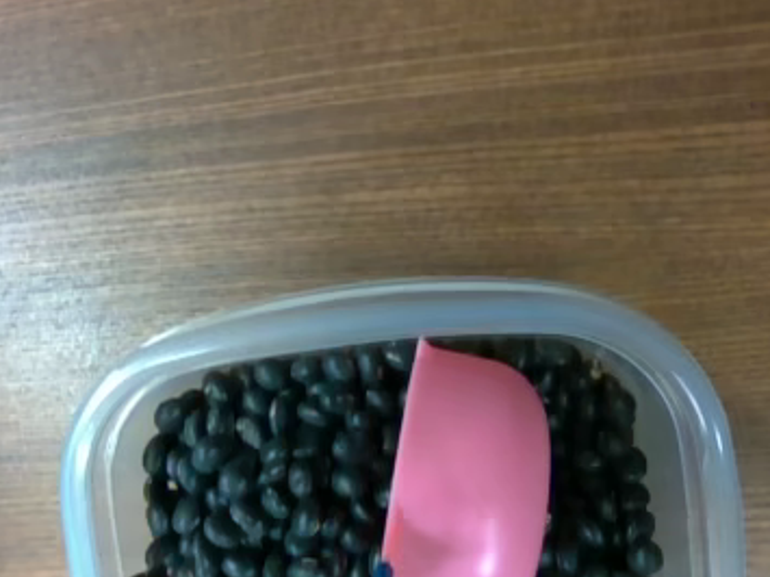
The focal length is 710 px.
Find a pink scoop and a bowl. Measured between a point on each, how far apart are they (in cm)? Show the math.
Pink scoop: at (469, 502), depth ≈ 15.1 cm
Bowl: at (363, 313), depth ≈ 16.2 cm
Gap in the image plane ≈ 4.7 cm
Depth gap = 16.2 - 15.1 = 1.1 cm
Total distance = √(gap in the image plane² + depth gap²) = √(4.7² + 1.1²) = 4.8 cm
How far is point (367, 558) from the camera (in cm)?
17.3
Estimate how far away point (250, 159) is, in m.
0.234
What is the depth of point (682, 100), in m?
0.212
